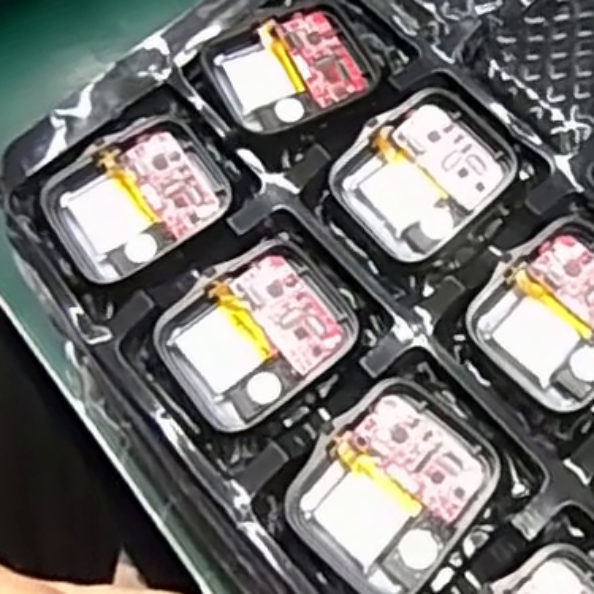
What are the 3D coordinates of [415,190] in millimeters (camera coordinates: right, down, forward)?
(31, -28, 244)

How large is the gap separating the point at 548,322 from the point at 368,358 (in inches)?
1.77

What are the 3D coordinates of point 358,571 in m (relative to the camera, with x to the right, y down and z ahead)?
(0.014, 0.060, 0.218)

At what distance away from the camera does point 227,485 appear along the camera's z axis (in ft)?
0.734

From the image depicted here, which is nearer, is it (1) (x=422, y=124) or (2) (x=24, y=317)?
(1) (x=422, y=124)

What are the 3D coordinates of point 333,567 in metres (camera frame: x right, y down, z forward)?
(0.009, 0.059, 0.220)

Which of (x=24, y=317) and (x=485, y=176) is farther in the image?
(x=24, y=317)

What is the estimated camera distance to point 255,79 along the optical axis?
0.845 feet

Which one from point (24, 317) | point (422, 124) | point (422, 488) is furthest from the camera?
point (24, 317)

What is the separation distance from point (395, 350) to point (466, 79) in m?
0.080

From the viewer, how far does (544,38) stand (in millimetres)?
255

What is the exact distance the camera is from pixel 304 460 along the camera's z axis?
225mm

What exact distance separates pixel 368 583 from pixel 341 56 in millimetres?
136

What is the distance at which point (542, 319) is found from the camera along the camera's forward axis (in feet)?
0.747

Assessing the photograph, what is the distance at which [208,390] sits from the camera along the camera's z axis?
0.234 m

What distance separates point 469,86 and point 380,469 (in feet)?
0.342

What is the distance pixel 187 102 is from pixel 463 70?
7.7cm

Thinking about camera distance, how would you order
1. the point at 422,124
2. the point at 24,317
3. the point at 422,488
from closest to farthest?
the point at 422,488
the point at 422,124
the point at 24,317

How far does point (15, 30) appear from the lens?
418 mm

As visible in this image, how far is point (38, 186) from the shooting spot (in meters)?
0.253

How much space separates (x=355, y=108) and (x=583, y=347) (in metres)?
0.087

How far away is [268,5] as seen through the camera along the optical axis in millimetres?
263
